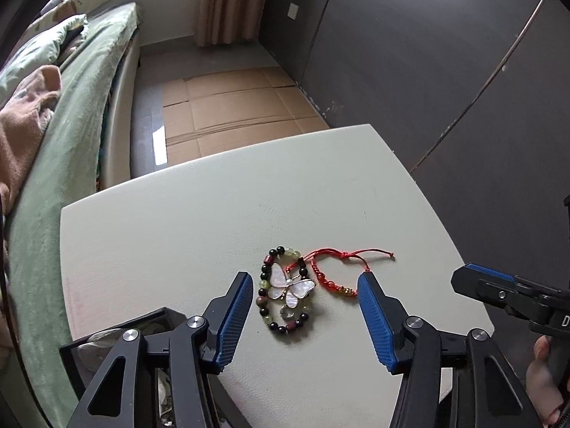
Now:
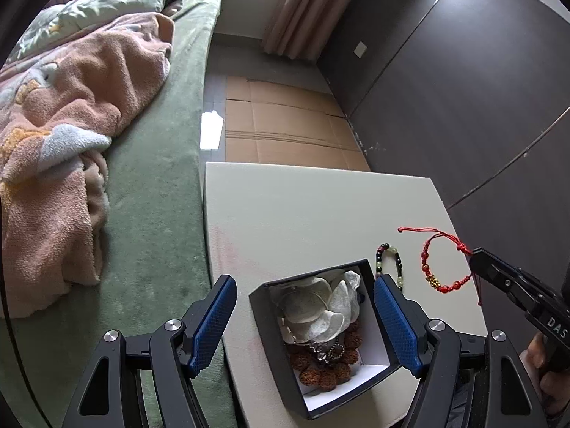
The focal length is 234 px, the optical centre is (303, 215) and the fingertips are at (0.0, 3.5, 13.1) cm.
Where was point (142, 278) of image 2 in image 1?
[34, 337]
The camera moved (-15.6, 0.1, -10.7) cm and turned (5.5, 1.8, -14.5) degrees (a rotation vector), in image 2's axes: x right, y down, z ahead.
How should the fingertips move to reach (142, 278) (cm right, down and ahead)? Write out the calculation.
Match in image 1: (34, 337)
Lens distortion: too large to triangulate
Depth: about 17.1 cm
Right of the camera: about -14.7 cm
Down from the camera: about 5.8 cm
Offset = (right, down, depth) - fingertips = (-14.7, 5.8, 17.1) - (0.0, 3.5, 13.1) = (-14.7, 2.3, 4.0) cm
Between the fingers? no
